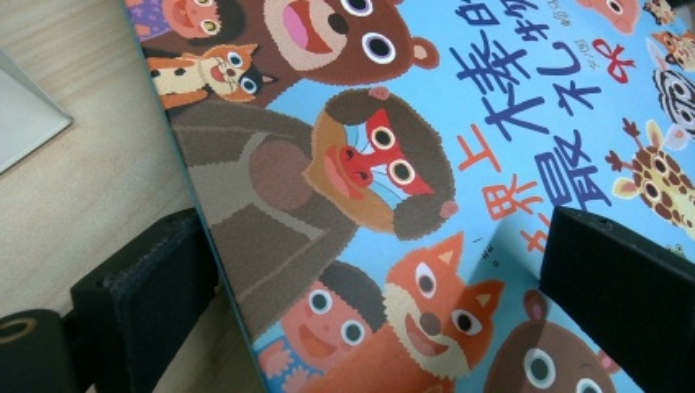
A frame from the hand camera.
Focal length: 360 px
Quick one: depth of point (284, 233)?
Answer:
0.079 m or so.
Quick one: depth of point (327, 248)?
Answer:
0.080 m or so.
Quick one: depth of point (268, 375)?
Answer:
0.070 m or so.
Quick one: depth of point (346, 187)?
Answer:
0.087 m or so.
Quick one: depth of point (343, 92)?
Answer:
0.095 m or so.
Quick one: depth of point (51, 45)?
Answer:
0.118 m or so.
